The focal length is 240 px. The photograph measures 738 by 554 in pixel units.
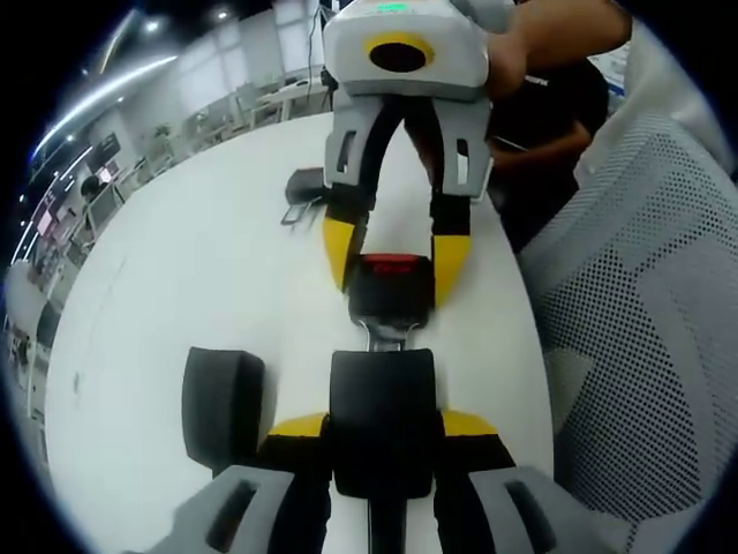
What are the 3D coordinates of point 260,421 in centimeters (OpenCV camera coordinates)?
(-7.3, 7.9, 12.3)

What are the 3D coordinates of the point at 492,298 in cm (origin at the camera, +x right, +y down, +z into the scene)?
(8.1, 0.3, 16.1)

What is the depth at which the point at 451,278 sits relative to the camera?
0.141m

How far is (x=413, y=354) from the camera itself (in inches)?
4.34

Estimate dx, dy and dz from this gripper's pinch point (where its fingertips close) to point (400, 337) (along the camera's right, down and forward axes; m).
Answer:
(0.009, -0.033, 0.026)

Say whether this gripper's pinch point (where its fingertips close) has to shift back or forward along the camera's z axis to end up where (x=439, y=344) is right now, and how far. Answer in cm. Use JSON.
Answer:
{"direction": "forward", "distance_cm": 3.1}

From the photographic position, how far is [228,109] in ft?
6.917

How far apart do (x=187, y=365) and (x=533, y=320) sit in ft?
0.781

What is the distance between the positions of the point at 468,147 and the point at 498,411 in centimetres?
15.2

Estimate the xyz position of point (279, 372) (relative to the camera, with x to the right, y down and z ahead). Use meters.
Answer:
(-0.064, 0.050, 0.141)

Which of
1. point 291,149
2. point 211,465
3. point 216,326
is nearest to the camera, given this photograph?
point 211,465

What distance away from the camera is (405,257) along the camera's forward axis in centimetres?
14.8

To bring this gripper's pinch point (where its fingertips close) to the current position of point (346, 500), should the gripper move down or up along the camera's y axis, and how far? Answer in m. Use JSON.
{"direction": "down", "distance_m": 0.052}

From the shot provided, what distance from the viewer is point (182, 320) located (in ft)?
0.545

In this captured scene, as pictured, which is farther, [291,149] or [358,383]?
[291,149]

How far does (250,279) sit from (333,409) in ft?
0.447

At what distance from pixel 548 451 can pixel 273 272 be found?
0.780ft

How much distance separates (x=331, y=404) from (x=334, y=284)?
0.094m

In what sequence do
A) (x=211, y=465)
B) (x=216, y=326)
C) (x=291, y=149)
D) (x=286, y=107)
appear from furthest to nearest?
(x=286, y=107), (x=291, y=149), (x=216, y=326), (x=211, y=465)

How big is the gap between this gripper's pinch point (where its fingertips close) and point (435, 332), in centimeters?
5.8

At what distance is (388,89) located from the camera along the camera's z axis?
0.324ft

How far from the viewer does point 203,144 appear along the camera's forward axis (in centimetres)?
214.2

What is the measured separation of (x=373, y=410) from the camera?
0.097m

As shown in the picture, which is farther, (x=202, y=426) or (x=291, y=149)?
(x=291, y=149)

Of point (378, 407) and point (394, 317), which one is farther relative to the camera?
point (394, 317)

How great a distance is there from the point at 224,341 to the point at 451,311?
0.166m

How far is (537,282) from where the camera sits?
0.548 feet
